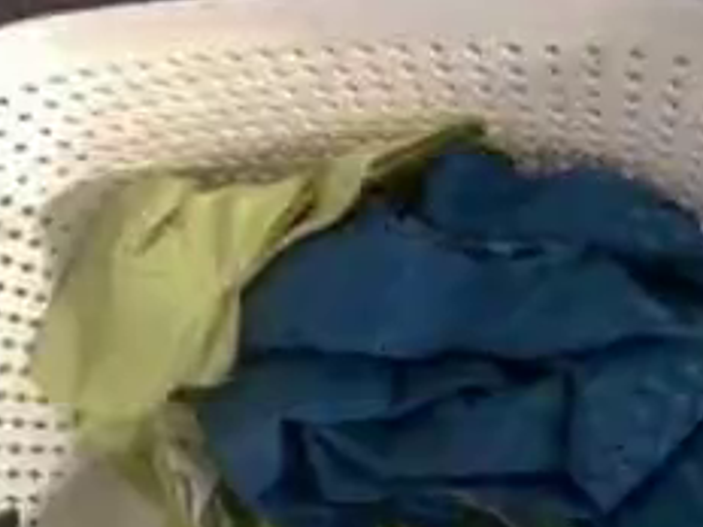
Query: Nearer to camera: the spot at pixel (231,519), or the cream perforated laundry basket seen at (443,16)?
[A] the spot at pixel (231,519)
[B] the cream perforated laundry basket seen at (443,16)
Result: B
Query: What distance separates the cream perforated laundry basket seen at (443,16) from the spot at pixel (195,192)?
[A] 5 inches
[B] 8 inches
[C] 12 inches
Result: A
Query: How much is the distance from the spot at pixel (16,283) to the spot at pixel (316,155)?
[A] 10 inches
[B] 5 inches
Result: B
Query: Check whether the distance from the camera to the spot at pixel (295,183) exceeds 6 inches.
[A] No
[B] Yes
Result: B
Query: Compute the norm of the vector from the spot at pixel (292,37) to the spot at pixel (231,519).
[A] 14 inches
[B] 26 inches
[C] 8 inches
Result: C
